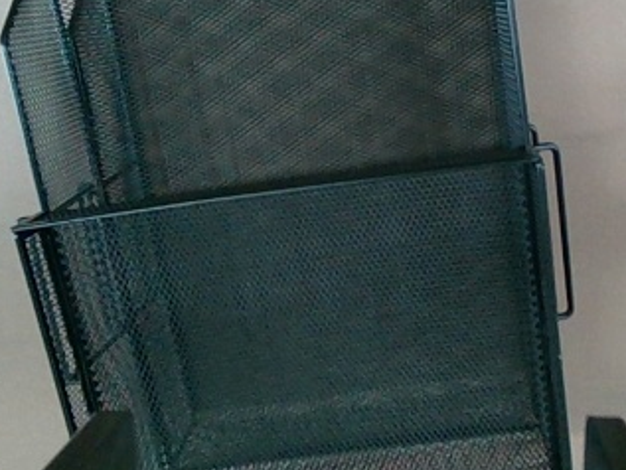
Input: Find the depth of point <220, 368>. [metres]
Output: 0.555
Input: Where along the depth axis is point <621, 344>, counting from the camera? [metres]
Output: 0.520
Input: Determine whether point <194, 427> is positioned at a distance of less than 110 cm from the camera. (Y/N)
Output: Y.
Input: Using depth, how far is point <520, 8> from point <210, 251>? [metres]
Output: 0.260
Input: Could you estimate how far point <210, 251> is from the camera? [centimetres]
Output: 53.1
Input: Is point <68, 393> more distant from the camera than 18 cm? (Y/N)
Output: Y.
